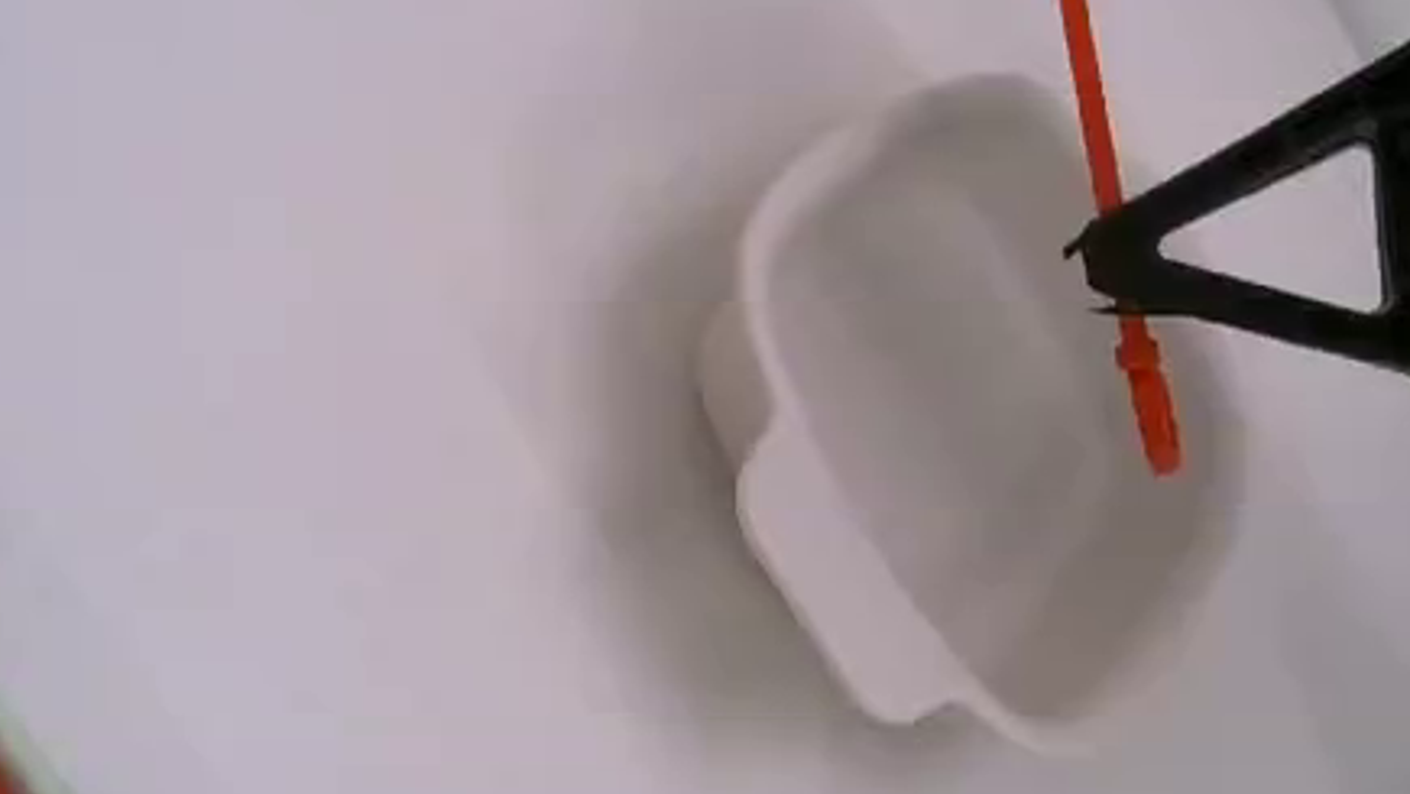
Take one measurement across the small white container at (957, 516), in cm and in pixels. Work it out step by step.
Physical size ≈ 14.4 cm
Edge pixels: (809, 153), (1120, 699)
Apparent size = √((1120 − 809)² + (699 − 153)²) = 628 px
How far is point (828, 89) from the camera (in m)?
0.367
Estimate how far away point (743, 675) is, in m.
0.263
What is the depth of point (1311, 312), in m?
0.253
